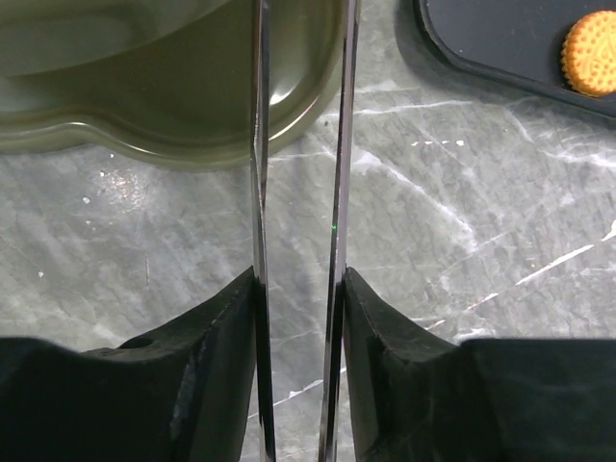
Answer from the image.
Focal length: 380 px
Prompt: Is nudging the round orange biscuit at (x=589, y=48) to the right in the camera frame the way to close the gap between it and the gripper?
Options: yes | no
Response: no

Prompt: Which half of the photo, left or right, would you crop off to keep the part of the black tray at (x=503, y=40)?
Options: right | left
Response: left

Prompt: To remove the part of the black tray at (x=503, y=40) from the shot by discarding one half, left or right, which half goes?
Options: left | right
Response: right

